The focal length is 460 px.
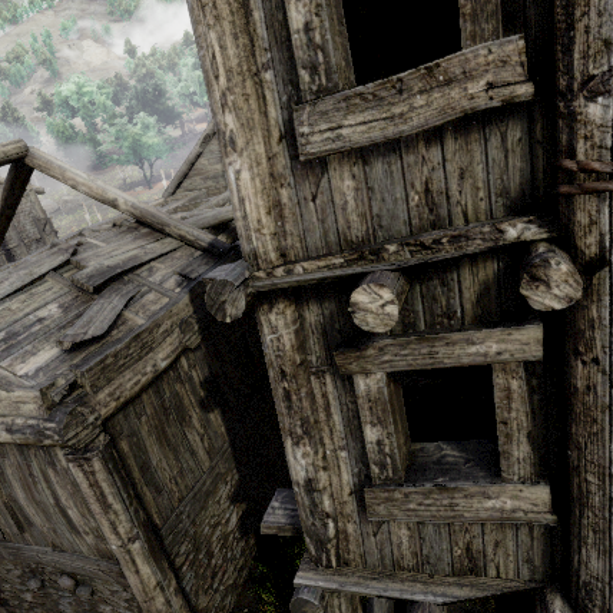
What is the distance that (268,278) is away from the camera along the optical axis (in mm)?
3191

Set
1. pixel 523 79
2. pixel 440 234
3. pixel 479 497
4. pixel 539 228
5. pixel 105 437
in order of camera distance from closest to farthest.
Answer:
pixel 523 79 < pixel 539 228 < pixel 440 234 < pixel 479 497 < pixel 105 437

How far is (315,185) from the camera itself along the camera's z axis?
2.96m

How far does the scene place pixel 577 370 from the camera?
8.75 ft

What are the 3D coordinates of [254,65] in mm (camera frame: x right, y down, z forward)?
(-323, -1514, 2805)

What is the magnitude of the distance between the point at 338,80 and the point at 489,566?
12.3 feet

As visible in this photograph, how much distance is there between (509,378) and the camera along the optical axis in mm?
2979

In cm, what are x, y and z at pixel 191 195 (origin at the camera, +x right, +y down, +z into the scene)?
(-485, -475, 1934)

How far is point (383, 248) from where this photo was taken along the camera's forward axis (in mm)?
2863

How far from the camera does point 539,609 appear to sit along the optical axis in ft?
11.6

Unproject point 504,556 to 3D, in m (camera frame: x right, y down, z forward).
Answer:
(1.55, 1.93, 3.61)

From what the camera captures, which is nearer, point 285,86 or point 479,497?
point 285,86

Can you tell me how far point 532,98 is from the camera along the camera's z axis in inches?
90.5

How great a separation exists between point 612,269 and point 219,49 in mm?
2551

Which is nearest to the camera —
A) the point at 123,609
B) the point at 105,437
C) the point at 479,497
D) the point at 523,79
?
the point at 523,79

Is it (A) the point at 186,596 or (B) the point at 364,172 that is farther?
(A) the point at 186,596

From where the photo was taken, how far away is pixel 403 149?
270cm

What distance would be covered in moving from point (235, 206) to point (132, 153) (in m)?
65.7

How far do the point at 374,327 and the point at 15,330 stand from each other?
6.09 meters

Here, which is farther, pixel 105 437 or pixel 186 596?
pixel 186 596

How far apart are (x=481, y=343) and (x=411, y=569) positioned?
7.34 feet

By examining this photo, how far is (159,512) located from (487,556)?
540 centimetres

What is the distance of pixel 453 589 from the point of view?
3.71 meters
